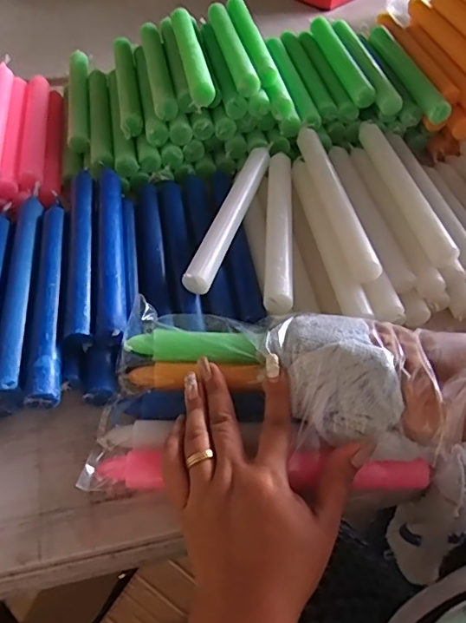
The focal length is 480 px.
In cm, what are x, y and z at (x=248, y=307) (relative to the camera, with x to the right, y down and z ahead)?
(1.2, -0.3, 38.7)

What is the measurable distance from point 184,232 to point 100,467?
0.225 metres

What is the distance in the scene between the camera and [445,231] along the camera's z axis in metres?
0.398

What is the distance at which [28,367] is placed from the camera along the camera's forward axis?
327 mm

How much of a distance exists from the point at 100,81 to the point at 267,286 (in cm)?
37.7

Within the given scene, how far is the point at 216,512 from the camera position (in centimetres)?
27.5

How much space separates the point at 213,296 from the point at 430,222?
194 millimetres

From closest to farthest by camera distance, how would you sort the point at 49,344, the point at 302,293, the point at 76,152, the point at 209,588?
the point at 209,588, the point at 49,344, the point at 302,293, the point at 76,152

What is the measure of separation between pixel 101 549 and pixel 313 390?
166 millimetres

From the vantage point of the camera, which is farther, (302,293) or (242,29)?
(242,29)

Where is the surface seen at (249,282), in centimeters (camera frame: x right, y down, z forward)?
(1.3, -2.4, 40.4)

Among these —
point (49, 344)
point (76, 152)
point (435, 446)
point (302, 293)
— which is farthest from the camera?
point (76, 152)

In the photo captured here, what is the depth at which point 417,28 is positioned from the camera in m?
0.599

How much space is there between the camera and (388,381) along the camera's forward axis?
11.85 inches

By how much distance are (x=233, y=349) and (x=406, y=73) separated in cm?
40.3

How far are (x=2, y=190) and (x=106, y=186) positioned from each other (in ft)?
0.331

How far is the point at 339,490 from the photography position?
11.18 inches

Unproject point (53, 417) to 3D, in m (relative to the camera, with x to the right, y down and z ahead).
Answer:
(-0.129, 0.076, 0.347)

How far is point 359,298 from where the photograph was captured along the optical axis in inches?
14.81

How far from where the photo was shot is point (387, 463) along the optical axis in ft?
1.005

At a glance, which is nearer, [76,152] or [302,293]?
[302,293]

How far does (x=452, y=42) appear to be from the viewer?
55.2 cm

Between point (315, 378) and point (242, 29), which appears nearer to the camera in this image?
point (315, 378)
